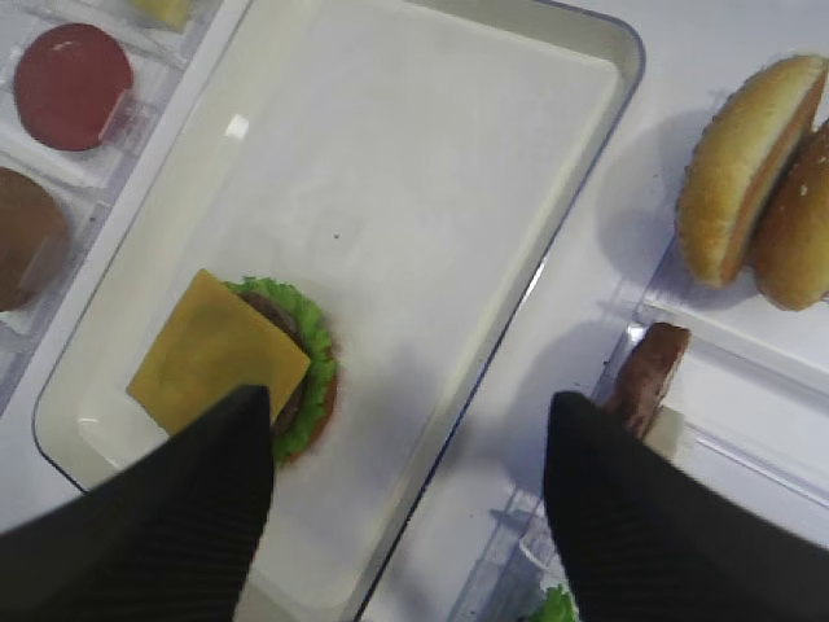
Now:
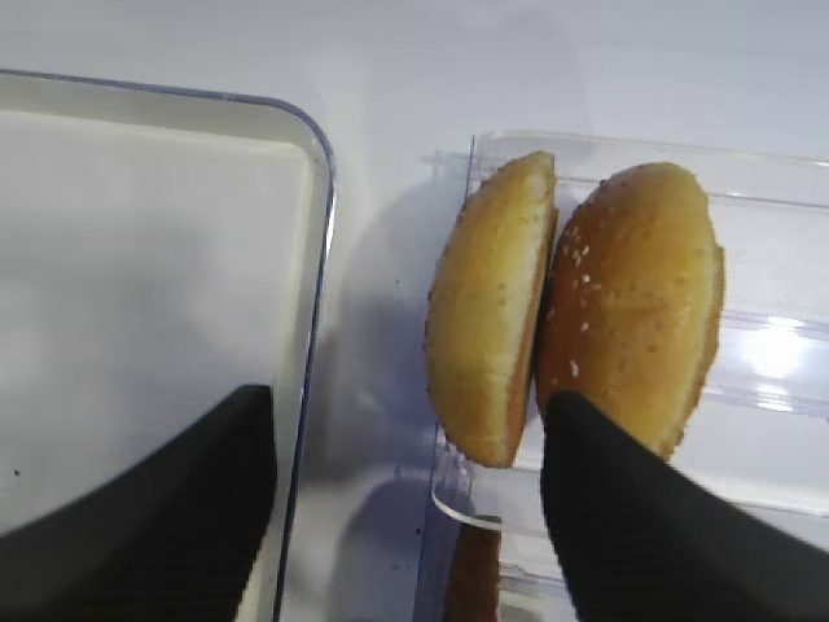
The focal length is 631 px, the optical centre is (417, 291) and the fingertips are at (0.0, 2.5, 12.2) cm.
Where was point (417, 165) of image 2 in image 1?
[703, 95]
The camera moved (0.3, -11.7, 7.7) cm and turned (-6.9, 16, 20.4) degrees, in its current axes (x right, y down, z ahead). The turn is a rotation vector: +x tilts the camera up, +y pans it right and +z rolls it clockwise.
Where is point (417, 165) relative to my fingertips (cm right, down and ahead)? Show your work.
Match in image 1: (703, 95)
Lens distortion: small
With the camera's turn undone = (703, 95) rotated by (6.9, -16, -20.4) degrees = (427, -32)
Parallax in y = -32 - 165 = -197 px
Pixels from centre = -32 - 291 = -323 px
Depth = (focal length × move down - pixels from centre × move ahead) / parallax = (631 × (-11.7) - (-323) × 7.7) / (-197) = (-7382.7 - (-2487.1)) / (-197) = -4895.6 / (-197) = 24.9 cm
Right of the camera = (x - centre x) × depth / focal length = (417 - 417) × 24.9 / 631 = 0.0 cm
Down from the camera = (y - centre y) × depth / focal length = (165 - 291) × 24.9 / 631 = -5.0 cm
From the fingertips = (right, down, depth) - fingertips = (0.0, -5.0, 24.9) - (0.0, 2.5, 12.2) = (0.0, -7.5, 12.7) cm
If I closed now, would that point be between the fingertips? no
